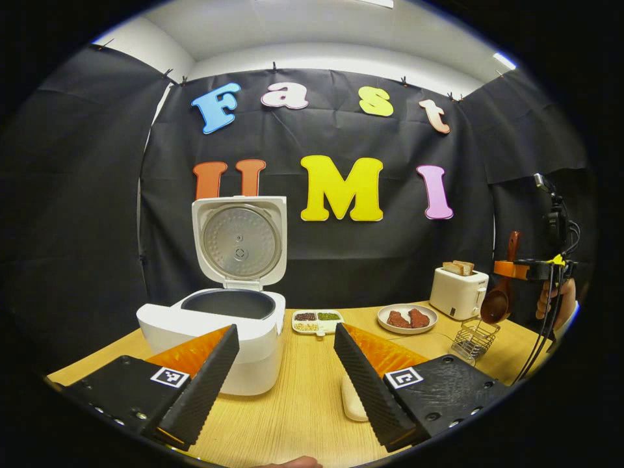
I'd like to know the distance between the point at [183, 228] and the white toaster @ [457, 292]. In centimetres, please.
about 106 cm

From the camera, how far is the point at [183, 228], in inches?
about 30 in

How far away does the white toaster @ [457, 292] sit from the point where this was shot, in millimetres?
about 515 mm

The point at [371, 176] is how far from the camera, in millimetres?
about 834 mm

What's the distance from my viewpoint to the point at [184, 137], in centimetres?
about 75 cm

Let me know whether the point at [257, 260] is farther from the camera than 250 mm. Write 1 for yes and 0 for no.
1

